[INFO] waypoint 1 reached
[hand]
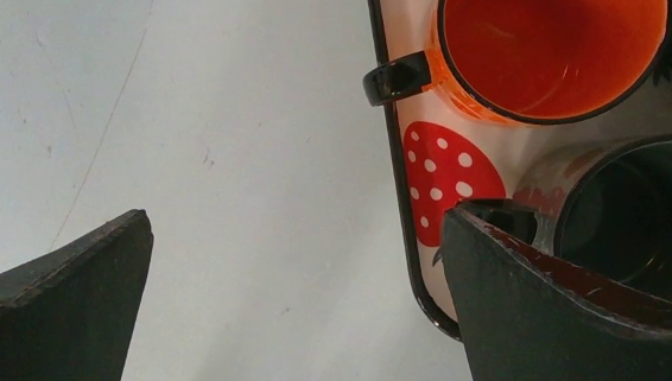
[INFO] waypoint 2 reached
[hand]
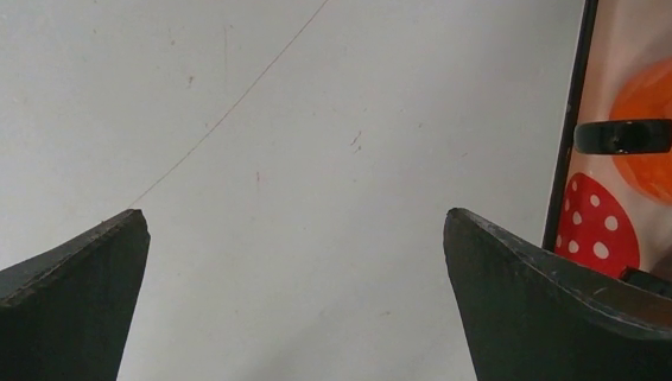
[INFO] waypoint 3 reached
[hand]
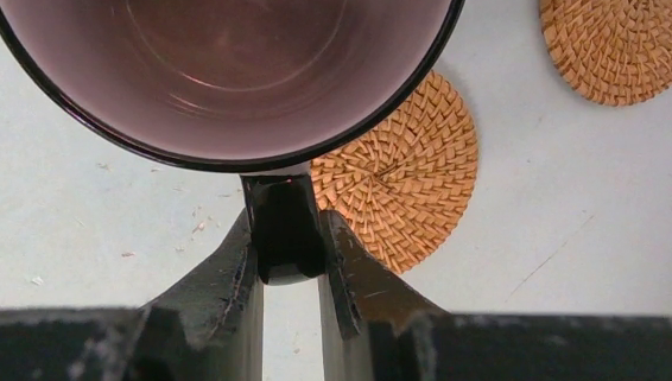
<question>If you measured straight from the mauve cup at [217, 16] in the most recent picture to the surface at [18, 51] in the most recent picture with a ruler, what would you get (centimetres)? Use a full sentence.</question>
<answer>As the crow flies, the mauve cup at [217, 16] in the most recent picture to the surface at [18, 51] in the most recent picture is 8.0 centimeters.</answer>
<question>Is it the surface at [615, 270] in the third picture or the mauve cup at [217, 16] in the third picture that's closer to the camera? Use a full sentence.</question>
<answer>Between the surface at [615, 270] in the third picture and the mauve cup at [217, 16] in the third picture, the one more in the foreground is the mauve cup at [217, 16] in the third picture.</answer>
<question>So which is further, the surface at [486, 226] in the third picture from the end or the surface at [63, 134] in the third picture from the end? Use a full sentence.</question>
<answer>Measured from the camera, the farther of the surface at [486, 226] in the third picture from the end and the surface at [63, 134] in the third picture from the end is the surface at [63, 134] in the third picture from the end.</answer>
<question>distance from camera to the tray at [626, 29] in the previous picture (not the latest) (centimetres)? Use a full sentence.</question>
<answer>The camera is separated from the tray at [626, 29] in the previous picture (not the latest) by 29.2 centimeters.</answer>
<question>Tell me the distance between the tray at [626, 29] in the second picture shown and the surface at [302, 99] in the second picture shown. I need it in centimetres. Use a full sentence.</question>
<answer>The distance from the tray at [626, 29] in the second picture shown to the surface at [302, 99] in the second picture shown is 18.6 centimeters.</answer>
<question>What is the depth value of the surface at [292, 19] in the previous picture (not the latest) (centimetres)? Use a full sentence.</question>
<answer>Looking through the camera, the surface at [292, 19] in the previous picture (not the latest) is about 29.6 centimeters away.</answer>
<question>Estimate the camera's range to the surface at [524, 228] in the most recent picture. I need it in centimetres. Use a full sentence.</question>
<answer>The distance between the camera and the surface at [524, 228] in the most recent picture comes out to 25.6 centimeters.</answer>
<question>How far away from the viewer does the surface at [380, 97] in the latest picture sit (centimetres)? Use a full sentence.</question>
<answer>The distance from the camera to the surface at [380, 97] in the latest picture is 9.7 centimeters.</answer>
